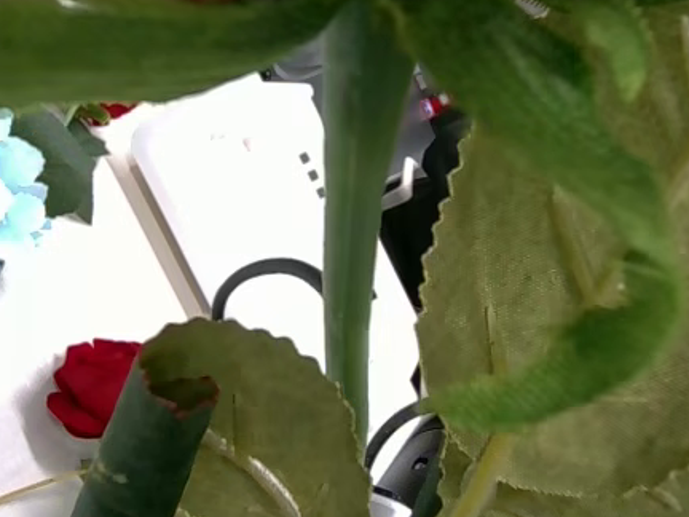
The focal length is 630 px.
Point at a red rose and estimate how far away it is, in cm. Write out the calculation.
Position in the image: (90, 386)
Edge pixels: (67, 429), (106, 340)
Size in the image = √((106 - 67)² + (429 - 340)²) = 97 px
Physical size ≈ 7.0 cm
Distance = focal length × physical size / size in the image = 630 × 7.0 / 97 = 45.5 cm
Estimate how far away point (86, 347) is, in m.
0.46
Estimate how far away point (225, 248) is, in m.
0.70
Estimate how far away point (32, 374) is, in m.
0.43
